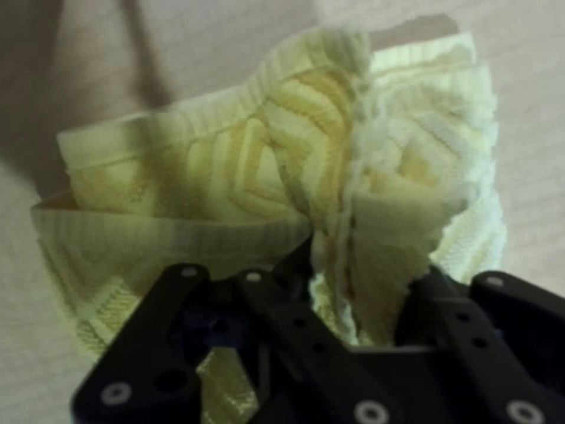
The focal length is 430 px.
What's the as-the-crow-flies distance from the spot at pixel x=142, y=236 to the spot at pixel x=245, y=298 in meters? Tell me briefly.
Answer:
Close to 0.057 meters.
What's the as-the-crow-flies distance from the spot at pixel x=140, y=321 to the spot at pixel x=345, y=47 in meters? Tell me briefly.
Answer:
Close to 0.105 meters.
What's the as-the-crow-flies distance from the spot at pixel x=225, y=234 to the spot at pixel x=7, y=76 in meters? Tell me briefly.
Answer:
Close to 0.104 meters.
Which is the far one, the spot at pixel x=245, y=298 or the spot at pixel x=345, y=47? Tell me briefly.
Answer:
I'd go with the spot at pixel x=345, y=47.
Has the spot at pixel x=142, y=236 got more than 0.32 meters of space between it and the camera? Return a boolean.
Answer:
false
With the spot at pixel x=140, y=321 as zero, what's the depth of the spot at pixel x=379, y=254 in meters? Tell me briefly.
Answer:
About 0.036 meters further away.
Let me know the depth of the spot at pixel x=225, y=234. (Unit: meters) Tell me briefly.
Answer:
0.150 meters from the camera.
